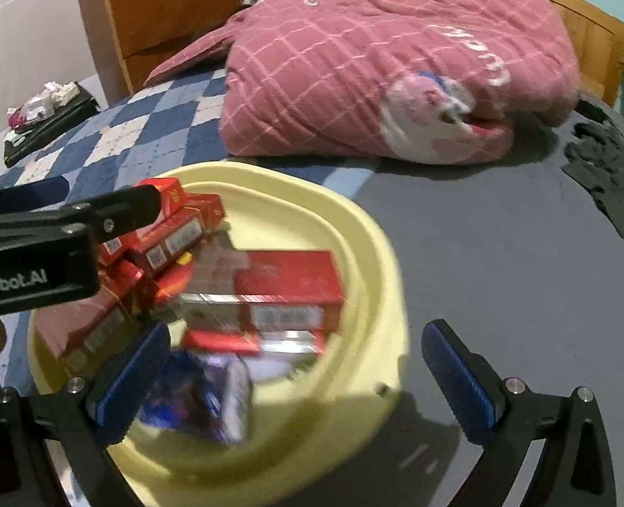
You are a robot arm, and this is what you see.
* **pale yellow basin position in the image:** [376, 257]
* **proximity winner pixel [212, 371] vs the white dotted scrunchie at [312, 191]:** No white dotted scrunchie in view
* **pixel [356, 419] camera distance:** 135mm
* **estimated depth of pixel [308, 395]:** 147mm
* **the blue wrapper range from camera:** 142mm
